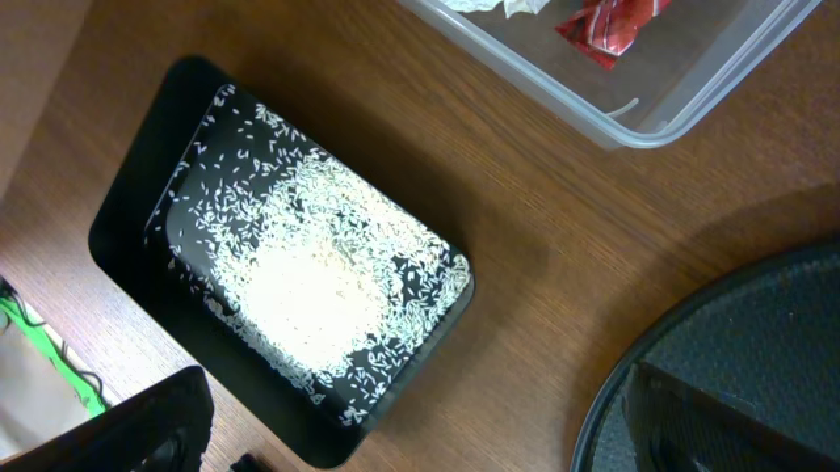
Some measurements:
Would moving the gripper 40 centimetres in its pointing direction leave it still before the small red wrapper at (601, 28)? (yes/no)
no

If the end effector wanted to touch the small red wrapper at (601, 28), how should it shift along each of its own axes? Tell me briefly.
Shift 101 millimetres right, 73 millimetres up and 194 millimetres forward.

